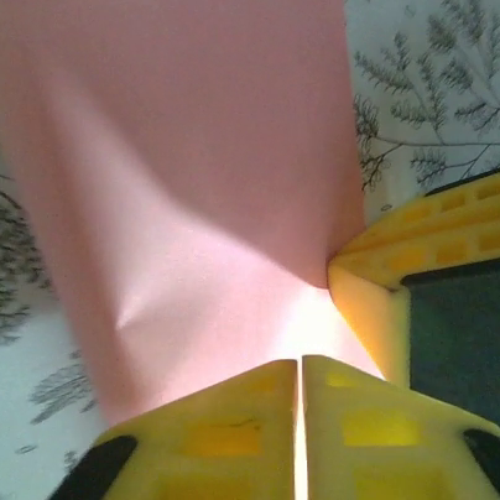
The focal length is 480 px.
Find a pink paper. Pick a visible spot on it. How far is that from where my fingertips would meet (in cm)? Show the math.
Where the fingertips would meet: pixel (300, 380), depth ~ 9.4 cm
Pink paper: pixel (156, 48), depth ~ 10.4 cm
Forward = object depth - fingertip depth = 10.4 - 9.4 = 1.0 cm
Right of the fingertips ~ -3.1 cm
Down from the fingertips ~ -6.8 cm
Straight-line distance = sqrt(forward**2 + right**2 + down**2) = sqrt(1.0**2 + (-3.1)**2 + (-6.8)**2) = 7.5 cm
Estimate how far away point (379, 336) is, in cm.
12.6
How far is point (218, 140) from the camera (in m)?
0.117
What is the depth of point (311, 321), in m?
0.150
